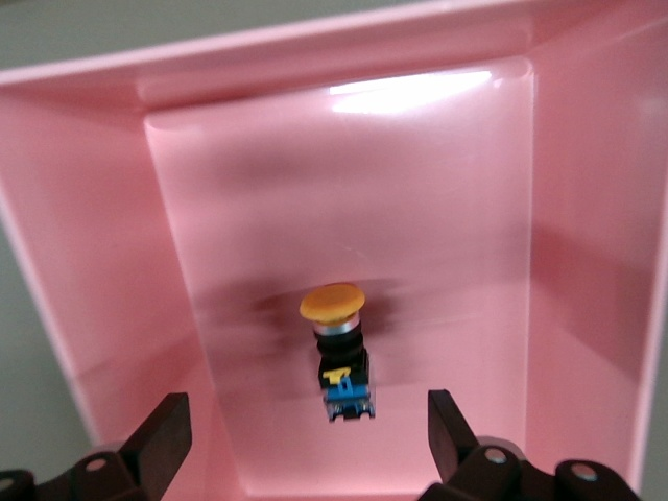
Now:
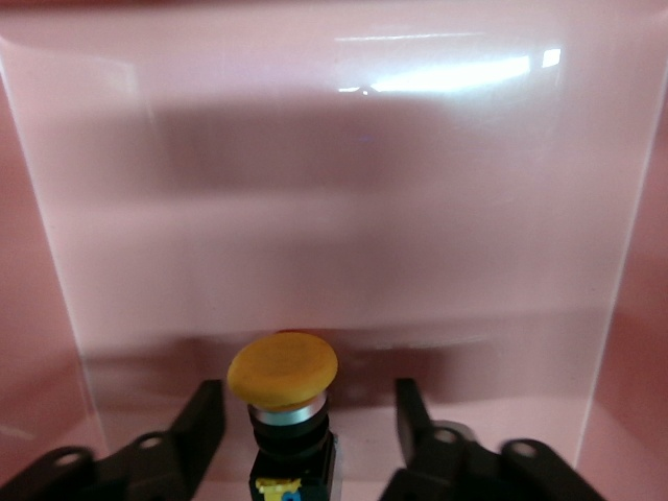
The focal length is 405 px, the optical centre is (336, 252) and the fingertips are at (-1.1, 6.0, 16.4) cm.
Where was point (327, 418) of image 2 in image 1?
[361, 334]
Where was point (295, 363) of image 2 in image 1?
[340, 297]
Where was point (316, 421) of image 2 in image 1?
[355, 332]
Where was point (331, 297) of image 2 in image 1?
[357, 259]
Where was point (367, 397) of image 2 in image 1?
[385, 326]
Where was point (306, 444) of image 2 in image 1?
[351, 346]
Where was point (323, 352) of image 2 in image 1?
[355, 290]
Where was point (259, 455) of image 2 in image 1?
[322, 359]
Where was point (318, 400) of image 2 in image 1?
[355, 317]
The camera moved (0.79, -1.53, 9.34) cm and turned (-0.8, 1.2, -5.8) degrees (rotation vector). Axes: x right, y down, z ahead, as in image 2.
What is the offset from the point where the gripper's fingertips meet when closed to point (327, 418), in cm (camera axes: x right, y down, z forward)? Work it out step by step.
In image 1: (361, 334)
Lens distortion: small
With the camera's turn undone = (361, 334) rotated by (0.8, -1.2, 5.8) degrees = (344, 330)
Shift in y = 330 - 418 = -88 px
Pixels from centre = 330 - 252 = 78 px
Depth = (focal length * move down - pixels from centre * move ahead) / shift = (405 * (-1.53) - 78 * 9.34) / (-88) = (-619.65 - 728.52) / (-88) = -1348.17 / (-88) = 15.3 cm
Right of the camera = (x - centre x) * depth / focal length = (327 - 336) * 15.3 / 405 = -0.3 cm
Down from the camera = (y - centre y) * depth / focal length = (418 - 252) * 15.3 / 405 = 6.3 cm
Offset = (right, down, depth) - fingertips = (-0.3, 6.3, 15.3) - (-1.1, 6.0, 16.4) = (0.8, 0.3, -1.1) cm
Is that point where the fingertips would close? yes
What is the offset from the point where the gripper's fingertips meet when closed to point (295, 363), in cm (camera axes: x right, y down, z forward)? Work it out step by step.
In image 1: (340, 297)
Lens distortion: small
With the camera's turn undone = (340, 297) rotated by (0.8, -1.2, 5.8) degrees = (327, 291)
Shift in y = 291 - 363 = -72 px
Pixels from centre = 291 - 252 = 39 px
Depth = (focal length * move down - pixels from centre * move ahead) / shift = (405 * (-1.53) - 39 * 9.34) / (-72) = (-619.65 - 364.26) / (-72) = -983.91 / (-72) = 13.7 cm
Right of the camera = (x - centre x) * depth / focal length = (295 - 336) * 13.7 / 405 = -1.4 cm
Down from the camera = (y - centre y) * depth / focal length = (363 - 252) * 13.7 / 405 = 3.8 cm
Offset = (right, down, depth) - fingertips = (-1.4, 3.8, 13.7) - (-1.1, 6.0, 16.4) = (-0.3, -2.2, -2.7) cm
Is that point where the fingertips would close? no
